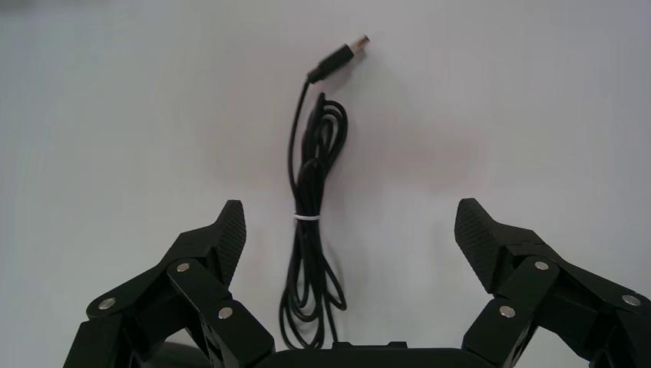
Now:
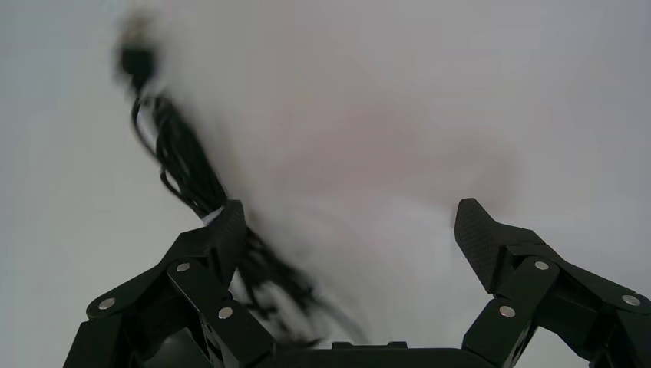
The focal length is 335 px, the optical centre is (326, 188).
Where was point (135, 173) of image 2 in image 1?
[111, 209]
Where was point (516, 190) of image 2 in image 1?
[438, 242]
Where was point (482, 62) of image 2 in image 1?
[411, 138]
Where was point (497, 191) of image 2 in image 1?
[423, 241]
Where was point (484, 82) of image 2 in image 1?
[412, 154]
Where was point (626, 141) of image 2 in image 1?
[519, 207]
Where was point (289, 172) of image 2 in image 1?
[252, 217]
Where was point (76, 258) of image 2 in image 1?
[41, 286]
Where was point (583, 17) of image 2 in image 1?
[484, 112]
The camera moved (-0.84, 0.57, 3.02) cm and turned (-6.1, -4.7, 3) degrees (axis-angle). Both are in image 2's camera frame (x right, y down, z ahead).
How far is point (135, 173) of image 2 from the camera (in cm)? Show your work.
Match in image 1: (111, 209)
Lens distortion: small
With the camera's turn undone = (111, 209) rotated by (6.1, 4.7, -3) degrees = (149, 183)
Parallax in x = 149 - 135 = 14 px
Pixels from centre = 149 - 326 = -177 px
Depth = (focal length * move right - pixels from centre * move ahead) / parallax = (335 * (-0.84) - (-177) * 3.02) / 14 = (-281.4 - (-534.54)) / 14 = 253.14 / 14 = 18.1 cm
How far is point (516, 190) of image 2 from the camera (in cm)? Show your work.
Match in image 1: (438, 242)
Lens distortion: small
With the camera's turn undone = (438, 242) rotated by (6.1, 4.7, -3) degrees = (470, 200)
Parallax in x = 470 - 516 = -46 px
Pixels from centre = 470 - 326 = 144 px
Depth = (focal length * move right - pixels from centre * move ahead) / parallax = (335 * (-0.84) - 144 * 3.02) / (-46) = (-281.4 - 434.88) / (-46) = -716.28 / (-46) = 15.6 cm
